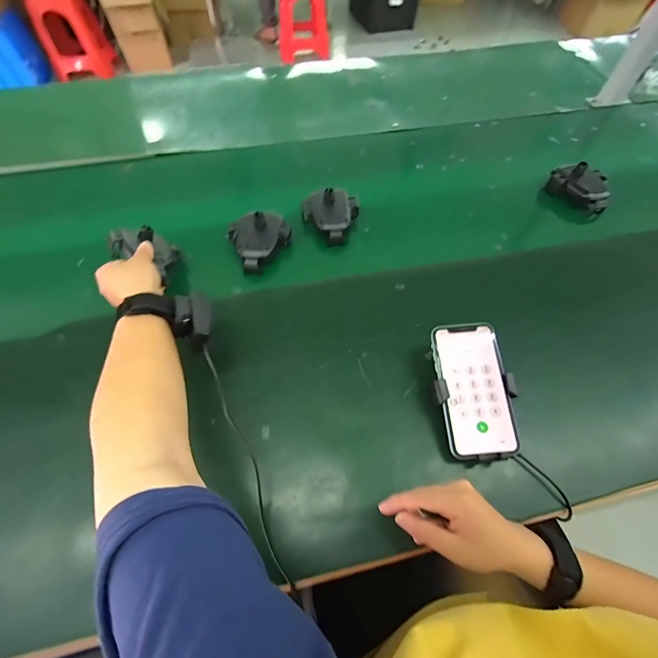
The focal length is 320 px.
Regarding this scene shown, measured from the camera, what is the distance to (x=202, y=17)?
6.428 feet

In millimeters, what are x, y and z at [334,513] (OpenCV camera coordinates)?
(6, 192, 336)

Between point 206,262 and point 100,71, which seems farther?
point 100,71

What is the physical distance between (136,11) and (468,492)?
2.606 metres

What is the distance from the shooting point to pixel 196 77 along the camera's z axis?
0.815 meters

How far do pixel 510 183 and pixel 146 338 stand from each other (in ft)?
2.251

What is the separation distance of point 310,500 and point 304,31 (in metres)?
2.679

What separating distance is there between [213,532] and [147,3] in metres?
2.539

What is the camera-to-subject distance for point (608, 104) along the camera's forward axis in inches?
29.89

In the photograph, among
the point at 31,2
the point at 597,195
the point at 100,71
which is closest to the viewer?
the point at 597,195

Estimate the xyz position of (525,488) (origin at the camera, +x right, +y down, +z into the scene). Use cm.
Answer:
(21.8, 17.8, 36.0)

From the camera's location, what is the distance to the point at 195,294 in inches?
14.26

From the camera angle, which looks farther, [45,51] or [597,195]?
[45,51]

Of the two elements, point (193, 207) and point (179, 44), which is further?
point (179, 44)

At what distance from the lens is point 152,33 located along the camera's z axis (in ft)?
5.990

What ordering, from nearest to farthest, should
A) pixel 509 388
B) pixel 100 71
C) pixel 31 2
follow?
pixel 509 388
pixel 31 2
pixel 100 71

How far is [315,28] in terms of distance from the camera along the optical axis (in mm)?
2041

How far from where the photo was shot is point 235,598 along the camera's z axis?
6.77 inches

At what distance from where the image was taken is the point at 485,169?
654 millimetres

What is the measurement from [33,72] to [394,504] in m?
2.615

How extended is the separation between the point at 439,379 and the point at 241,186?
0.547m

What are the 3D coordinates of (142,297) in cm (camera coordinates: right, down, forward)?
(-19.1, -3.2, 33.0)

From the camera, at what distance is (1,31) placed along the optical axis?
1.547 m
